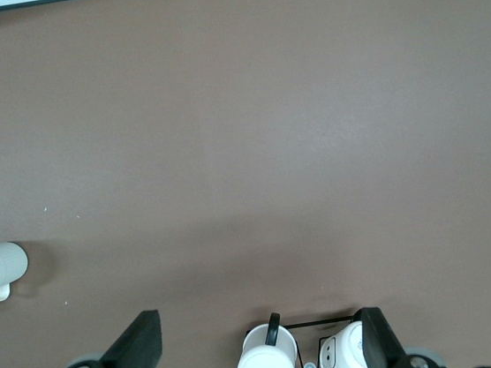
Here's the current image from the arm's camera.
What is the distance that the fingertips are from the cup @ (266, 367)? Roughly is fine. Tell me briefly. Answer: The cup @ (266, 367) is 41 cm away.
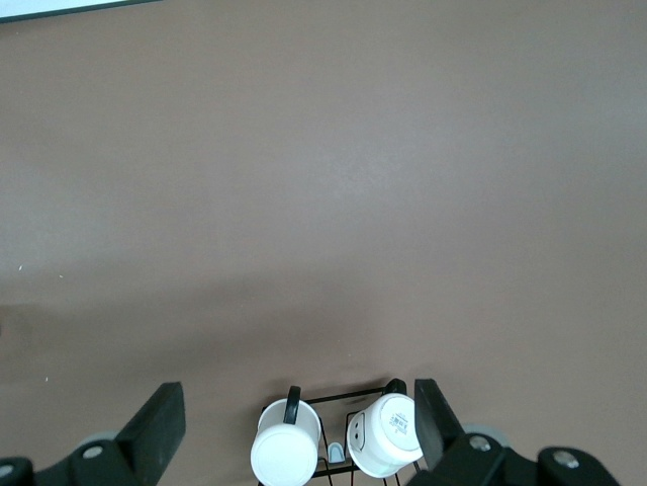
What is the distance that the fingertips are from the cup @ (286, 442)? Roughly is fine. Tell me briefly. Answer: The cup @ (286, 442) is 40 cm away.
